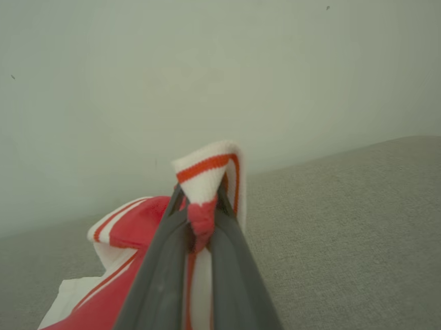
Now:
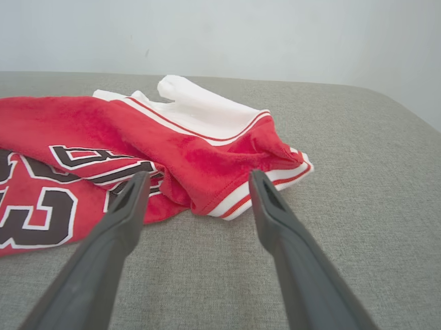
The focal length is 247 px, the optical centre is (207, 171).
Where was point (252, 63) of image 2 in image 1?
[271, 142]
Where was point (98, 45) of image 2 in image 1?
[107, 176]
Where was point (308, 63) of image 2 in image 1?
[334, 121]
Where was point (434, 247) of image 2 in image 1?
out of view
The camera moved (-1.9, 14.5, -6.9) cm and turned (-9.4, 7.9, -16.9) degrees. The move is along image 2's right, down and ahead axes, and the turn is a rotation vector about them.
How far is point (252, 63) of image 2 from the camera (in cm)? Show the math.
Match in image 1: (271, 142)
Lens distortion: small
Corrected for the turn = (271, 142) rotated by (9.4, -7.9, 16.9) degrees = (249, 117)
Disparity in y = 117 - 63 = 54 px
Pixels from centre = 117 - 171 = -54 px
Depth = (focal length * move down - pixels from centre * move ahead) / disparity = (247 * 14.5 - (-54) * (-6.9)) / 54 = (3581.5 - 372.6) / 54 = 3208.9 / 54 = 59.4 cm
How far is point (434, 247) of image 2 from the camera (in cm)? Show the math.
Match in image 1: out of view, so can't triangulate
Estimated depth ~ 18.5 cm
